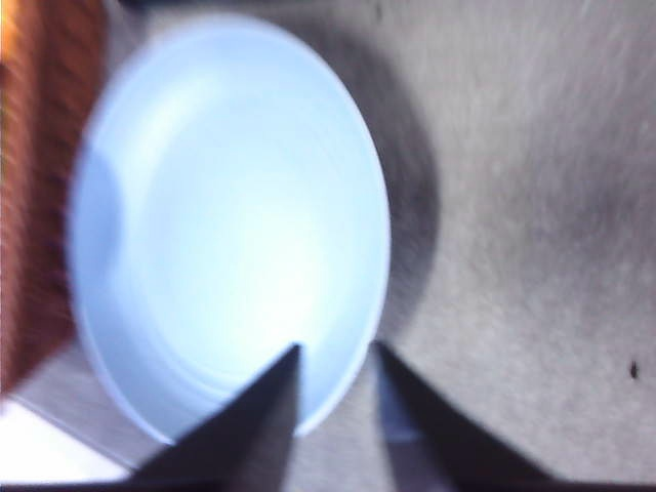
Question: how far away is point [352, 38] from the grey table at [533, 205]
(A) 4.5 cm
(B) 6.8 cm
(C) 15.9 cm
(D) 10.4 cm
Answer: D

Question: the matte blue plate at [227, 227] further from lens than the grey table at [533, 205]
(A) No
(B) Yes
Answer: B

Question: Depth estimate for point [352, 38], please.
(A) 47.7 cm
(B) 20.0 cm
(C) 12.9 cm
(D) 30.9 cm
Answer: B

